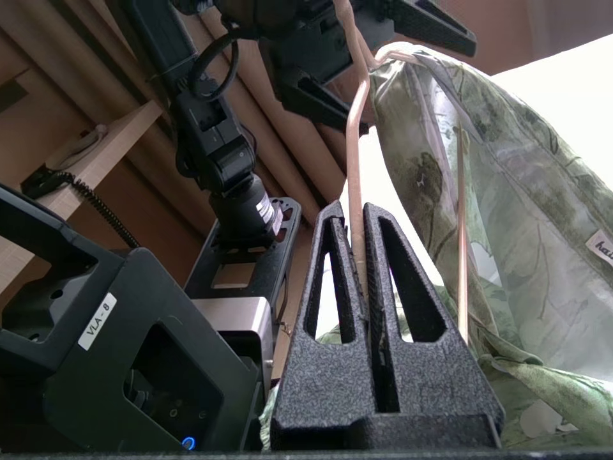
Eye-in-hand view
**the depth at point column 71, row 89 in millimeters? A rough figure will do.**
around 1427 millimeters

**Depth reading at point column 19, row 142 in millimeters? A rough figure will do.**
around 1324 millimeters

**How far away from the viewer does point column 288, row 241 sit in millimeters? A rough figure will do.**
around 642 millimeters

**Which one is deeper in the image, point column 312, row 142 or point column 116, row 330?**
point column 312, row 142

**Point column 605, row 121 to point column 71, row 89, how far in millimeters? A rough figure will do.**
around 1552 millimeters

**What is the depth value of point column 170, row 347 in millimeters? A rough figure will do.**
around 355 millimeters

